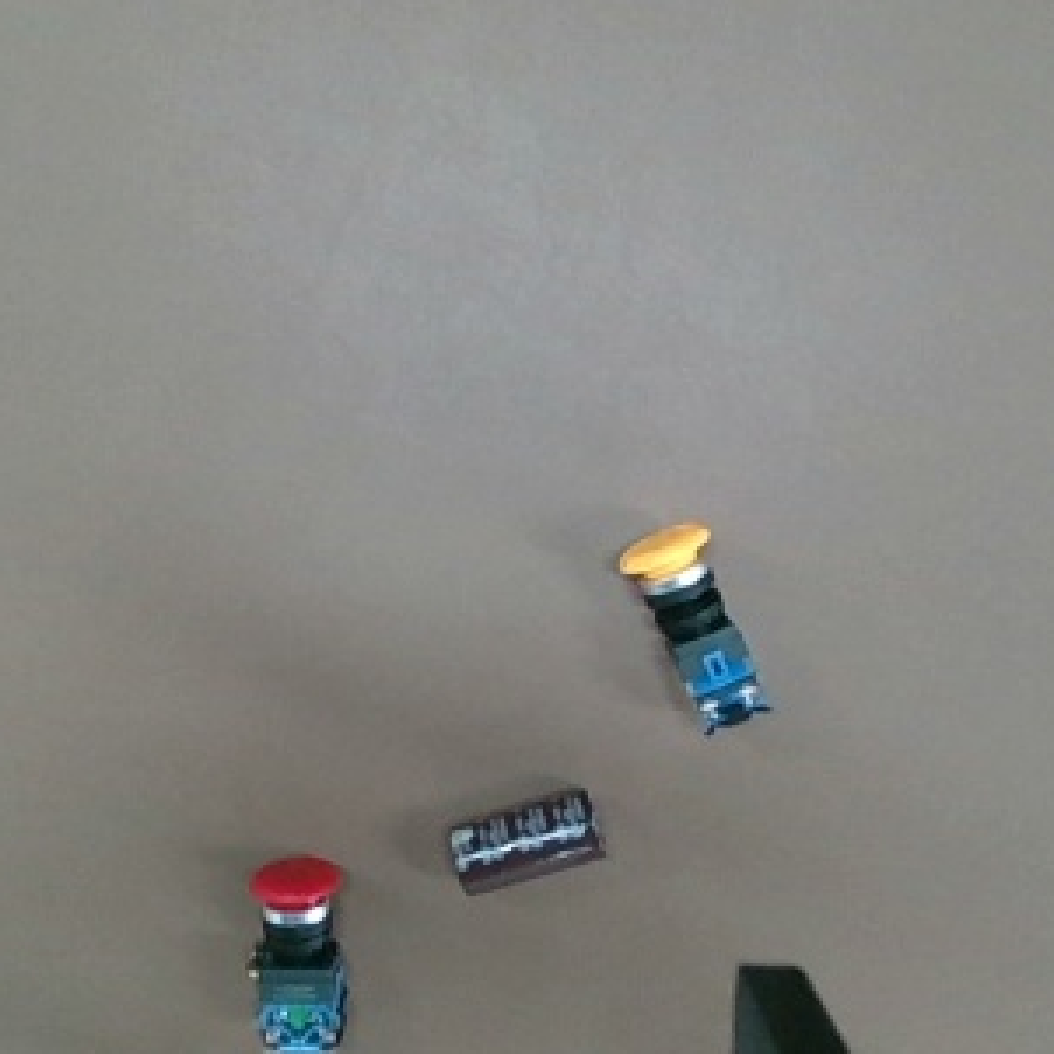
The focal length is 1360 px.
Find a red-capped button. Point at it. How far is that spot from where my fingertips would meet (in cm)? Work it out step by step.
Where the fingertips would meet: at (350, 999), depth ≈ 16.4 cm
Red-capped button: at (302, 884), depth ≈ 56.9 cm
Forward = object depth - fingertip depth = 56.9 - 16.4 = 40.5 cm
Right of the fingertips ≈ -4.7 cm
Down from the fingertips ≈ 9.9 cm
Distance = √(forward² + right² + down²) = √(40.5² + (-4.7)² + 9.9²) = 42.0 cm
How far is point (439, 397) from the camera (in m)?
0.573
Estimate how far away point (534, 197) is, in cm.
56.5
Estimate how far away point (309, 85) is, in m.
0.566
